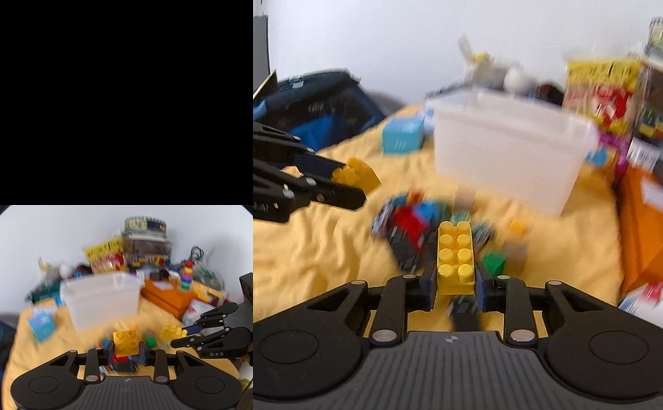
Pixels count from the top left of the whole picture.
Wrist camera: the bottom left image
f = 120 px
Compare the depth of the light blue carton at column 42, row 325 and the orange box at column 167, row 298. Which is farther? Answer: It's the orange box.
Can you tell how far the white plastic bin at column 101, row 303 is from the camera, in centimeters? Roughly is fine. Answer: 35 centimeters or so.
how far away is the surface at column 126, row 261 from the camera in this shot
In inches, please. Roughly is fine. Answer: The camera is 26 inches from the surface at column 126, row 261.
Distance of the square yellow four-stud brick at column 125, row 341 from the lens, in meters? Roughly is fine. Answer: Looks like 0.15 meters.
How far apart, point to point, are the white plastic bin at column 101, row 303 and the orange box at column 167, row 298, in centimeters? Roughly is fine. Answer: Estimated: 27 centimeters.
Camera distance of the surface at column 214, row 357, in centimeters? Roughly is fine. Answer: The camera is 12 centimeters from the surface at column 214, row 357.
